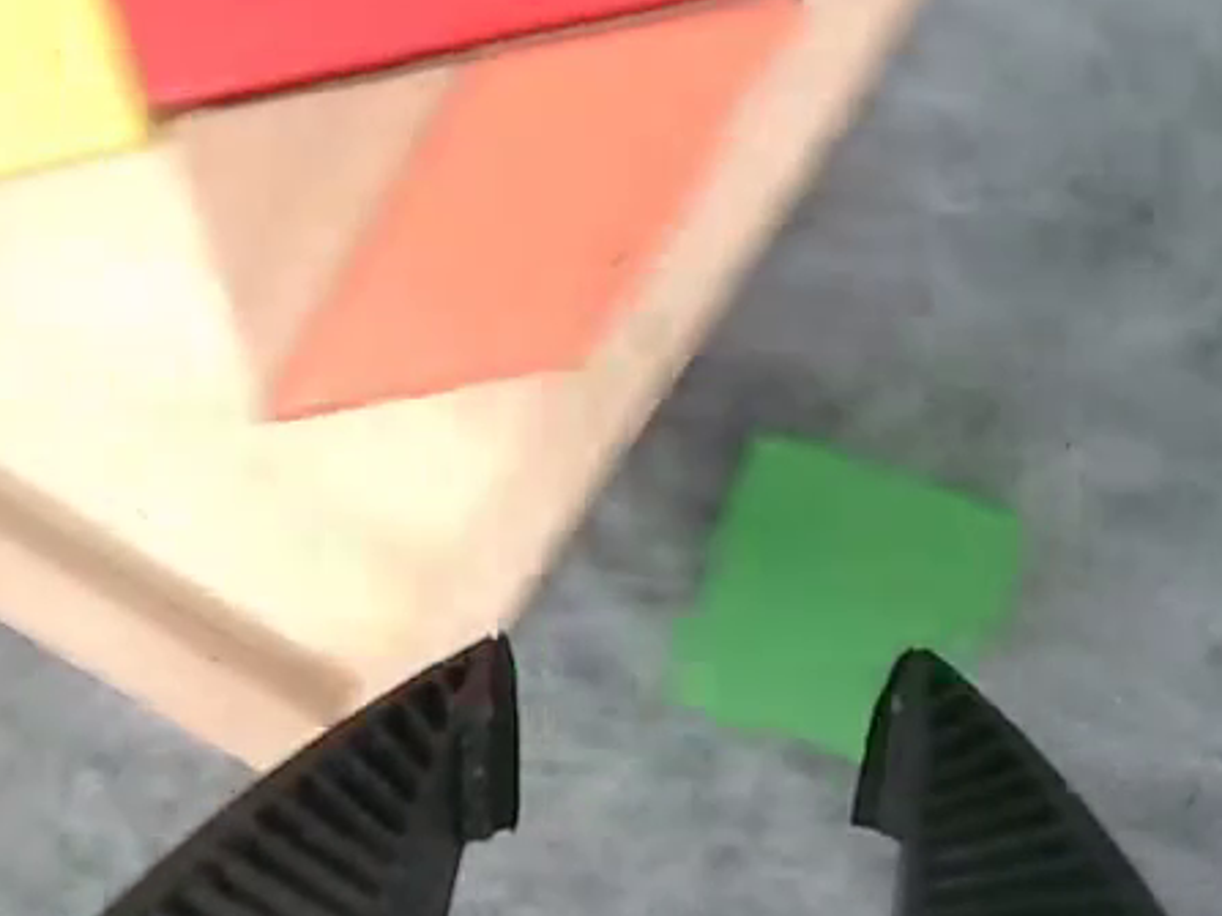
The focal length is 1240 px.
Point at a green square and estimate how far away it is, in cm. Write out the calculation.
Position in the image: (848, 591)
Edges: (797, 738), (892, 467)
Apparent size = sqrt((892 - 797)**2 + (738 - 467)**2) = 287 px
Real size ~ 3.5 cm
Distance from the camera = focal length * real size / apparent size = 1240 * 3.5 / 287 = 15.1 cm
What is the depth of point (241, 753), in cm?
15.4
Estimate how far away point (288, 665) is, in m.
0.158
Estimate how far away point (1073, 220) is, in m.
0.149
